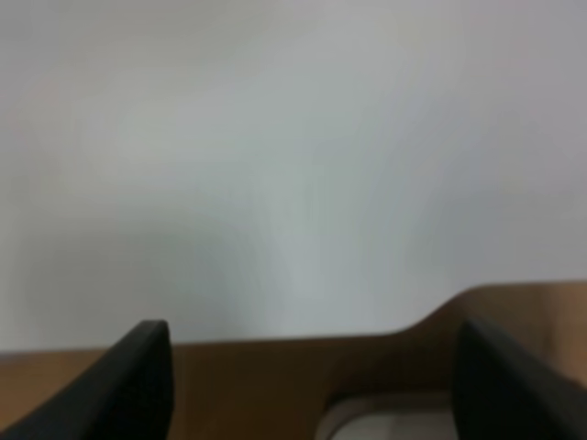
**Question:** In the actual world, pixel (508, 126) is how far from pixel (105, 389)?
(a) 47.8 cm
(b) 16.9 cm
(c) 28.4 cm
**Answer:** (c) 28.4 cm

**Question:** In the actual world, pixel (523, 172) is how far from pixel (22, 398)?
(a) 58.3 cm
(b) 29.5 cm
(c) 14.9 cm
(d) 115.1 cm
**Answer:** (b) 29.5 cm

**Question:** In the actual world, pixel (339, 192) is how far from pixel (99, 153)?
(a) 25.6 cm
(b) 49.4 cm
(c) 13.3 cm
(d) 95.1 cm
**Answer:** (c) 13.3 cm

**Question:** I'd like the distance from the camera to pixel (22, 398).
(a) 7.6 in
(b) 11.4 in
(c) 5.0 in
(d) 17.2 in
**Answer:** (b) 11.4 in

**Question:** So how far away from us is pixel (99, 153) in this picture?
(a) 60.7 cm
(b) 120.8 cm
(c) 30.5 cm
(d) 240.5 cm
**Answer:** (c) 30.5 cm

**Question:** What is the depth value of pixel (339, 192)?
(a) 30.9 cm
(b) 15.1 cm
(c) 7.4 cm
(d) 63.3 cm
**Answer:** (a) 30.9 cm

